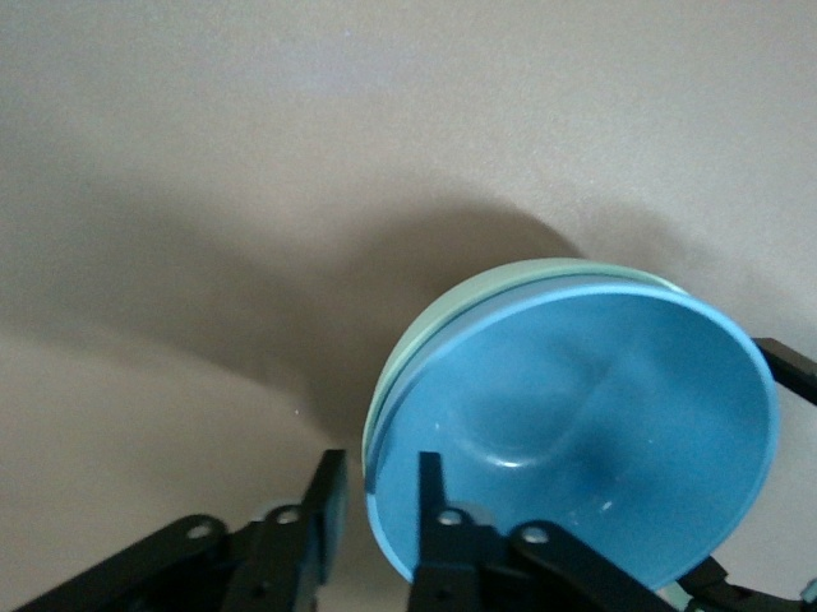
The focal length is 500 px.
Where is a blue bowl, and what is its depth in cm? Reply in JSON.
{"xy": [600, 407], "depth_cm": 19.9}
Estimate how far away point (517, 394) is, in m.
0.204
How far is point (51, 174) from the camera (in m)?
0.171
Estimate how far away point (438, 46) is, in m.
0.168
